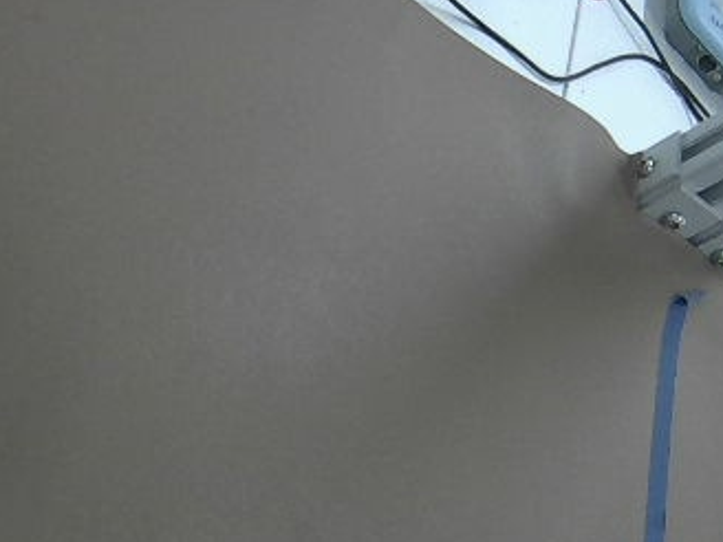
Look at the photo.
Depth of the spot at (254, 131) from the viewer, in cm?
About 34.5 cm.
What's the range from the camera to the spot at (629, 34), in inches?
It's roughly 28.5 in from the lens.
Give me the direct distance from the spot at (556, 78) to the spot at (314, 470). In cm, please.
Approximately 40.9 cm.
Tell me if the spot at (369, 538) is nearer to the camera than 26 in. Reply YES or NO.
YES
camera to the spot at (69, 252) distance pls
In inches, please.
About 11.3 in.
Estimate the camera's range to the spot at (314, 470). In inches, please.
Approximately 12.0 in.
